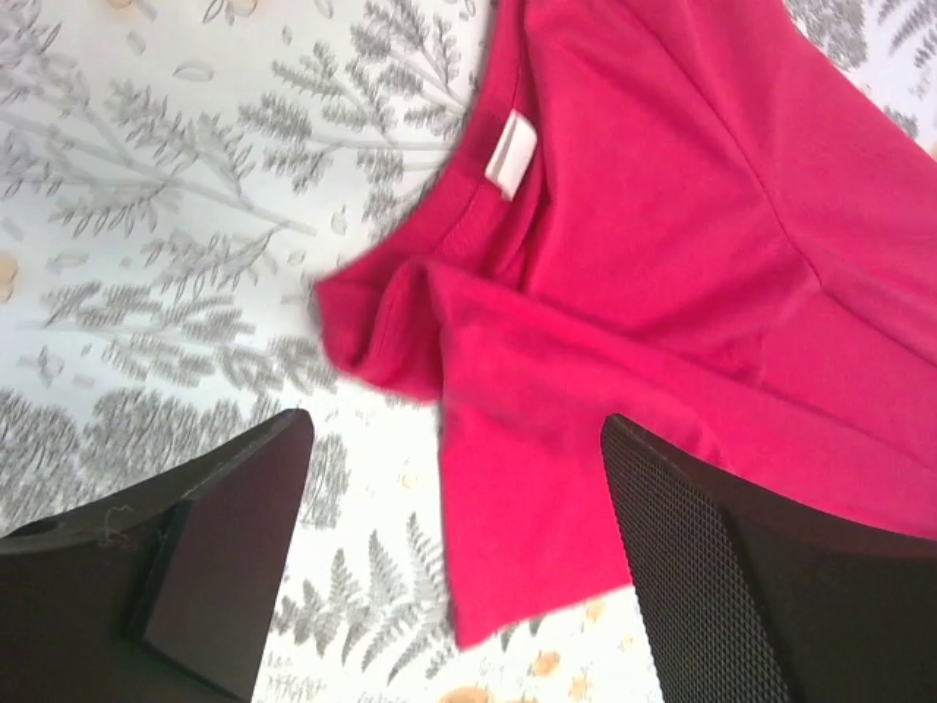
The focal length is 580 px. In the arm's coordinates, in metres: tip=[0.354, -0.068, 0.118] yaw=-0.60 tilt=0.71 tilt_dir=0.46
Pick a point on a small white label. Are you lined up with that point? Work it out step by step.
Small white label: pixel (508, 164)
Spot straight below the gripper: (370, 347)
Offset right in the image ~ 0.052 m
Offset up in the image ~ 0.069 m
Image right, in the arm's axes = (cos(yaw), sin(yaw)) = (cos(-0.60), sin(-0.60)) = (0.825, -0.565)
Image up, in the arm's axes = (-sin(yaw), cos(yaw)) = (0.565, 0.825)
Move = offset right * image right + offset up * image up = 0.052 * (0.825, -0.565) + 0.069 * (0.565, 0.825) = (0.082, 0.028) m
New position = tip + move = (0.354, -0.068) + (0.082, 0.028) = (0.436, -0.040) m
Distance to move = sqrt(0.082**2 + 0.028**2) = 0.087 m
Lined up (within 0.02 m)? 0.087 >= 0.02, so no
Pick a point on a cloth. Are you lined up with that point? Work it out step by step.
Cloth: pixel (729, 292)
Spot straight below the gripper: (370, 347)
Offset right in the image ~ 0.185 m
Offset up in the image ~ 0.011 m
Image right, in the arm's axes = (cos(yaw), sin(yaw)) = (cos(-0.60), sin(-0.60)) = (0.825, -0.565)
Image up, in the arm's axes = (-sin(yaw), cos(yaw)) = (0.565, 0.825)
Move = offset right * image right + offset up * image up = 0.185 * (0.825, -0.565) + 0.011 * (0.565, 0.825) = (0.159, -0.095) m
New position = tip + move = (0.354, -0.068) + (0.159, -0.095) = (0.513, -0.163) m
Distance to move = sqrt(0.159**2 + (-0.095)**2) = 0.185 m
Lined up (within 0.02 m)? 0.185 >= 0.02, so no
